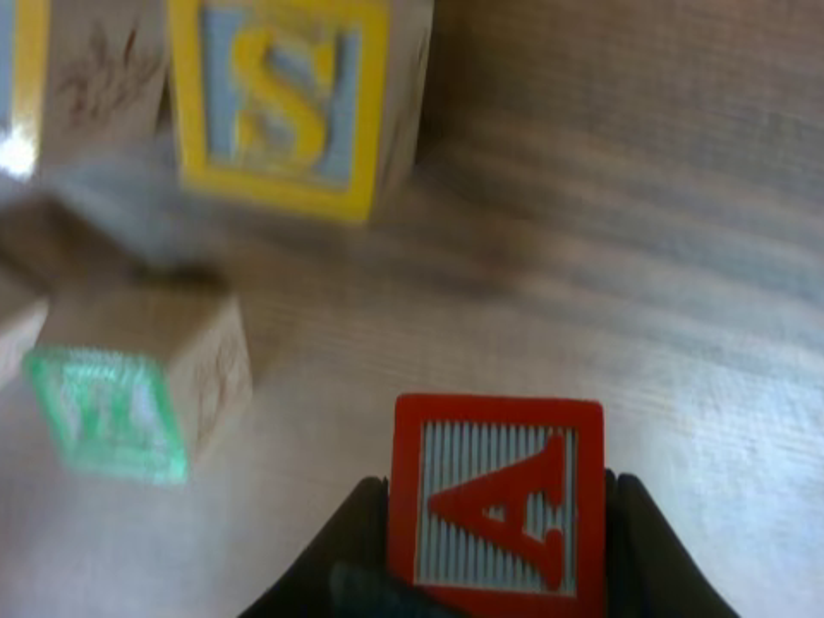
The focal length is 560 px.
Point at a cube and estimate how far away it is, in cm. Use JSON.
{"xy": [138, 366], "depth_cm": 10.6}
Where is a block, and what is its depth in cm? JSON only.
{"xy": [297, 69], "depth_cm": 7.5}
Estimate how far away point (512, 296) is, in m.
0.122
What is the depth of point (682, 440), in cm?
13.5
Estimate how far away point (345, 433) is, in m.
0.149
